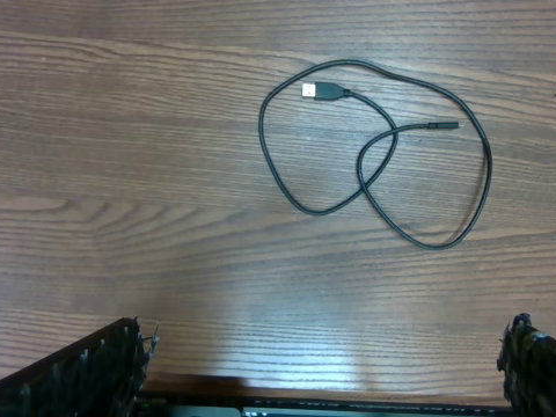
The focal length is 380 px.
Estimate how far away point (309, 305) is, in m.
0.405
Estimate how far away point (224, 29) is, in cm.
37.1
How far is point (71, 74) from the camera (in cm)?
37.0
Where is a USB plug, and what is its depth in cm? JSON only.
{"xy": [326, 92], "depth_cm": 37.2}
